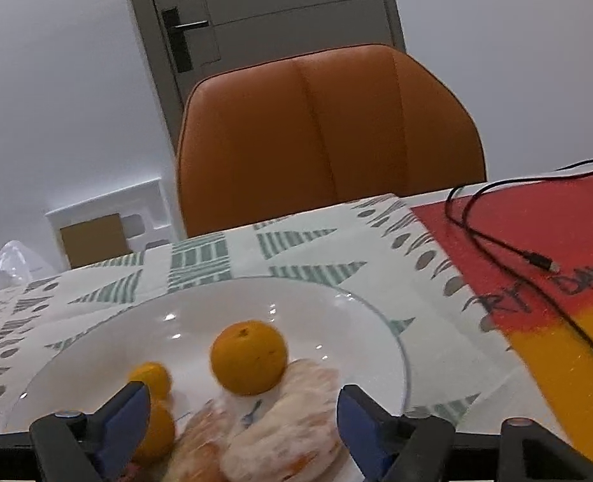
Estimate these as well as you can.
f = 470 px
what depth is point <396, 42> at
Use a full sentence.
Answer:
The photo places point <396, 42> at a depth of 160.5 cm.
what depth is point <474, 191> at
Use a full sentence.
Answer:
The photo places point <474, 191> at a depth of 49.0 cm.
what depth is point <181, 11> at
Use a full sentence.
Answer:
The photo places point <181, 11> at a depth of 146.5 cm.
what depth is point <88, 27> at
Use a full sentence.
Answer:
The photo places point <88, 27> at a depth of 142.9 cm.
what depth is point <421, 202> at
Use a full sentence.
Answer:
The photo places point <421, 202> at a depth of 48.8 cm.
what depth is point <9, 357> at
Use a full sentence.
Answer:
The photo places point <9, 357> at a depth of 32.2 cm.
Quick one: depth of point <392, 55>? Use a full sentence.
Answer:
The range from the camera to point <392, 55> is 74.5 cm.
